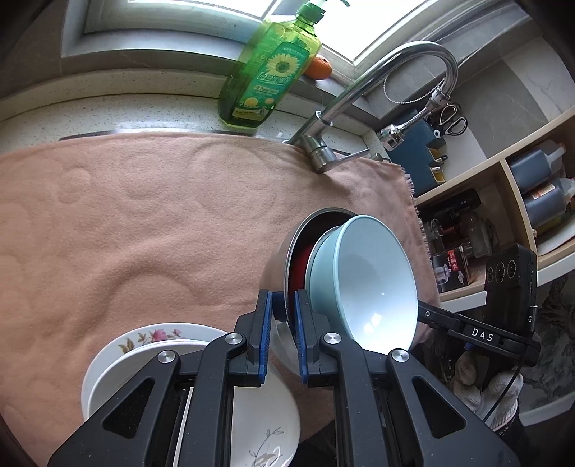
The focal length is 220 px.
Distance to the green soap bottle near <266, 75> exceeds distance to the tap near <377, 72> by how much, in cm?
3.7 cm
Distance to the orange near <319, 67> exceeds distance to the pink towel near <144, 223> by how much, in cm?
18.1 cm
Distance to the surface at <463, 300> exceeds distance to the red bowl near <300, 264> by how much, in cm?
29.7 cm
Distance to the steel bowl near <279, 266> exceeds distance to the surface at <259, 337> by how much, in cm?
4.8 cm
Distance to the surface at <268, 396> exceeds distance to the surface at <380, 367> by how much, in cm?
9.6 cm
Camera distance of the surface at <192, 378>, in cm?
6.1 cm
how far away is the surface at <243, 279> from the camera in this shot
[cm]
23.1 cm
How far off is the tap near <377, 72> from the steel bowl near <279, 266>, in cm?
29.4 cm
